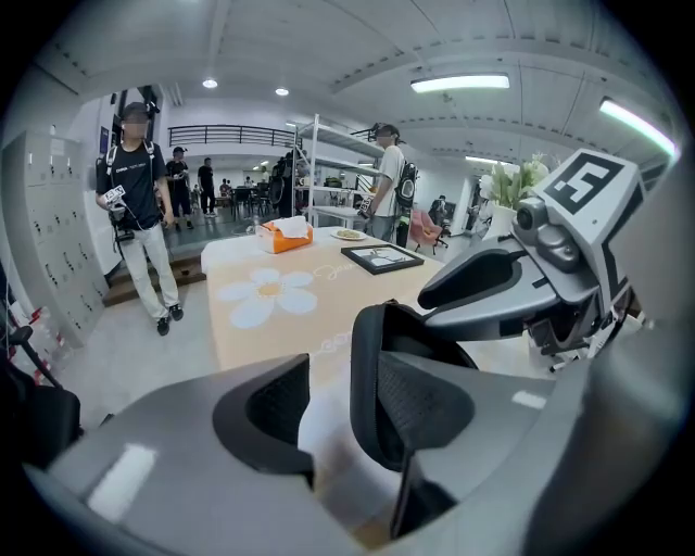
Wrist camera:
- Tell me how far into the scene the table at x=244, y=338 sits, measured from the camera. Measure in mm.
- 184mm
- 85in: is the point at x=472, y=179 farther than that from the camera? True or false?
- true
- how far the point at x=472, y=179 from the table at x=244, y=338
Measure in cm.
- 631.6cm
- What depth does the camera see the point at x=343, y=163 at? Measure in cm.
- 225.3cm
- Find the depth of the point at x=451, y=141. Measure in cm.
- 299.5cm
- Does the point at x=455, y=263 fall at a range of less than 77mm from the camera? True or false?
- false
